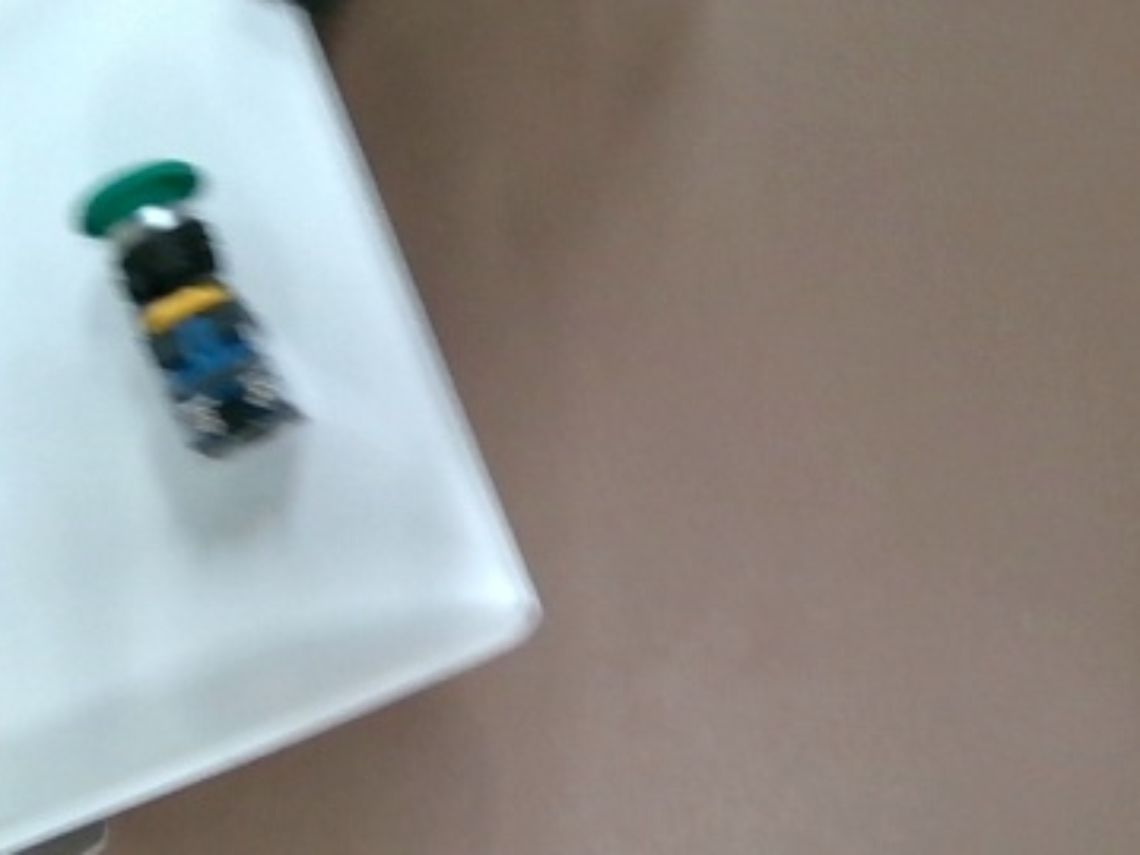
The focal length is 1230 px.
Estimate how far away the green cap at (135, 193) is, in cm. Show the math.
True size ≈ 3.5 cm
Edge pixels: (80, 217), (194, 169)
Apparent size = √((194 - 80)² + (217 - 169)²) = 124 px
Depth = focal length · true size / apparent size = 1230 · 3.5 / 124 = 34.7 cm
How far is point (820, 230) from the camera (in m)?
0.44
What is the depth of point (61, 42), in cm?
36.8
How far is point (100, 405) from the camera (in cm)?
36.4
